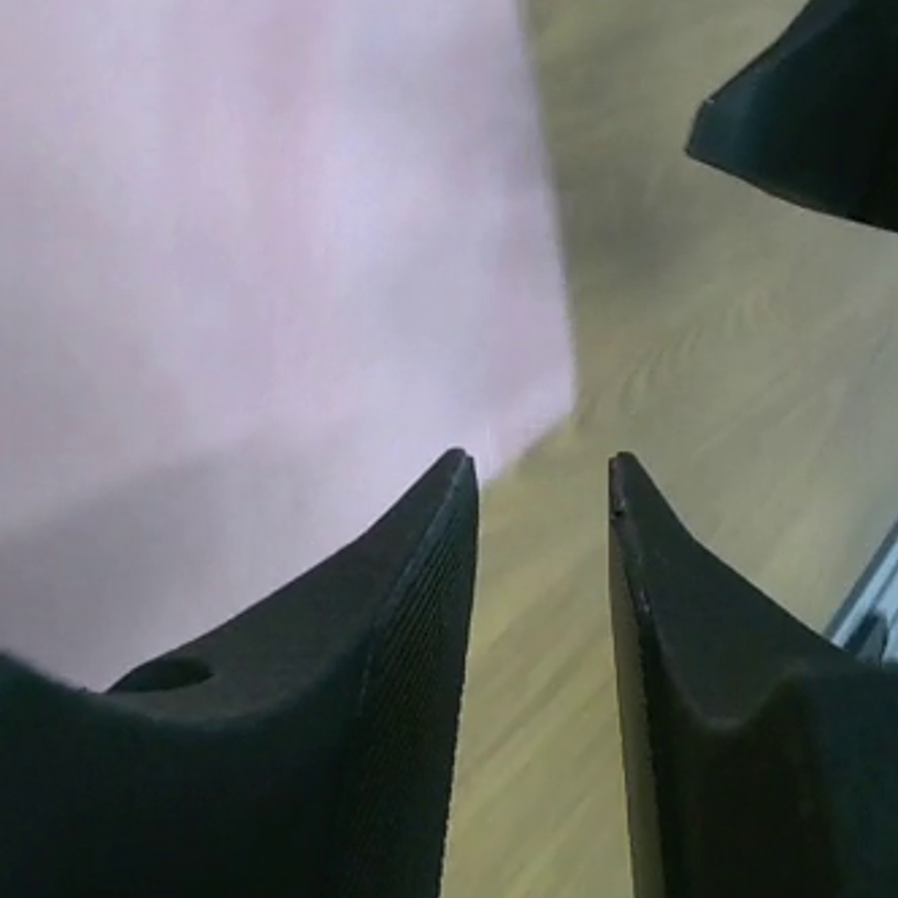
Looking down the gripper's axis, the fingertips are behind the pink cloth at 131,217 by 74 millimetres.
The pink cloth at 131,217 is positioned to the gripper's left.
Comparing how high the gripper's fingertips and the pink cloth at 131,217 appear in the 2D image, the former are lower.
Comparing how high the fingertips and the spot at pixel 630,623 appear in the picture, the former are higher.
